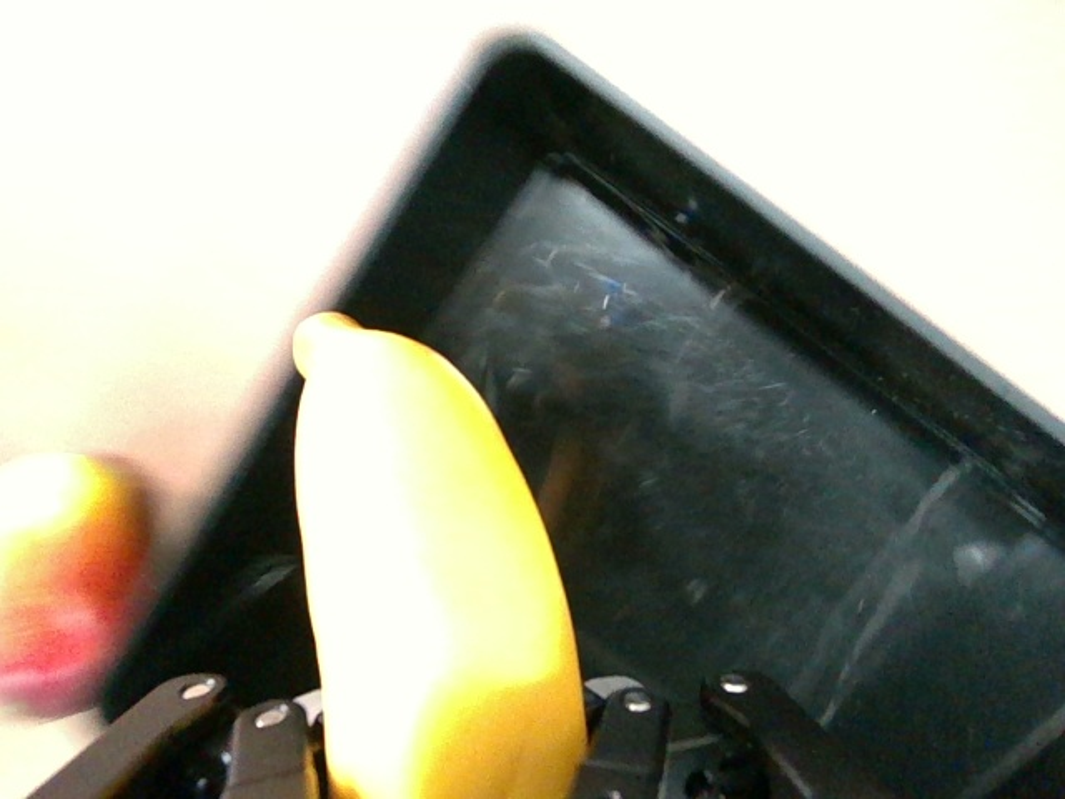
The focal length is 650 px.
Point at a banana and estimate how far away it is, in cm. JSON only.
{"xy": [425, 566], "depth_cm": 9.5}
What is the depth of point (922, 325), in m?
0.157
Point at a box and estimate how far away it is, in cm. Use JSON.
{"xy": [751, 468], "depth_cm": 25.4}
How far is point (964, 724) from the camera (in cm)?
27.0
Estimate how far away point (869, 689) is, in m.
0.271
